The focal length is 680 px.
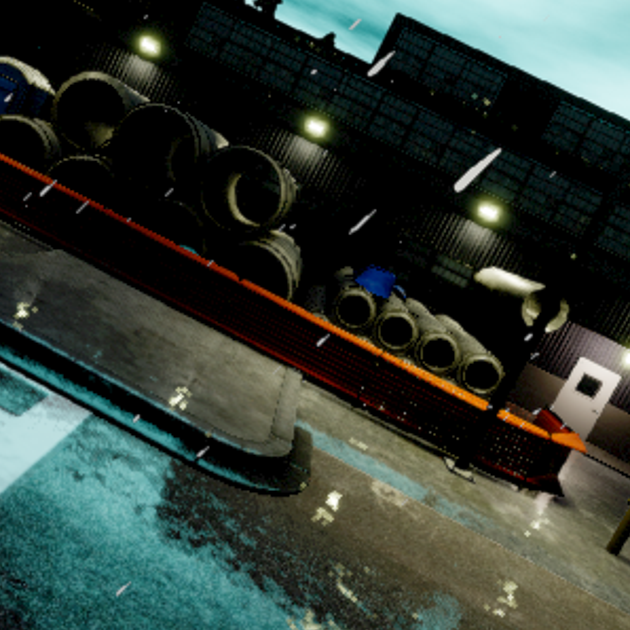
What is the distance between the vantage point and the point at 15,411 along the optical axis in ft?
22.8

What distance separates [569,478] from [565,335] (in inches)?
298

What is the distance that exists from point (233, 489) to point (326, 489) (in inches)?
72.1

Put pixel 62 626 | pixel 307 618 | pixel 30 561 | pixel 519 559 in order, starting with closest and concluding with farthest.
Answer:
1. pixel 62 626
2. pixel 30 561
3. pixel 307 618
4. pixel 519 559

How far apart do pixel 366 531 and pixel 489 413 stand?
15.6 feet

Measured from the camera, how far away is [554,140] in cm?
2416

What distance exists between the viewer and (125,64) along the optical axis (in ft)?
68.3

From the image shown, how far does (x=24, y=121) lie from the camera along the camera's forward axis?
15022 mm

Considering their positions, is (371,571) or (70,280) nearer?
(371,571)

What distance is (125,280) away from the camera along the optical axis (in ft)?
42.5

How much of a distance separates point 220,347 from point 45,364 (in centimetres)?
432

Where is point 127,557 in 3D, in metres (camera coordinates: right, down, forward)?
(-1.60, 2.01, 5.82)

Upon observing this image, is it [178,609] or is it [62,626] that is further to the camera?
[178,609]

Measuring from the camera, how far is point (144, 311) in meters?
11.8

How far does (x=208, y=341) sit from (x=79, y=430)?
4.92 m

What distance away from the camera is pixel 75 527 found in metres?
5.78

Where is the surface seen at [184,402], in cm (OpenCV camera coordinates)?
(-173, 111, 887)

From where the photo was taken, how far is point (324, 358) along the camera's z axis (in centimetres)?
1322

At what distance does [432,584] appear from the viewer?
8475mm

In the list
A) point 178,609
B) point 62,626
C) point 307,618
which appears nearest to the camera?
point 62,626

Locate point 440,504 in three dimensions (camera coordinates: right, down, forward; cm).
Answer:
(187, 286, 1114)

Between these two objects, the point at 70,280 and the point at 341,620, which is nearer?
the point at 341,620

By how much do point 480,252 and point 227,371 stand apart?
12810 mm
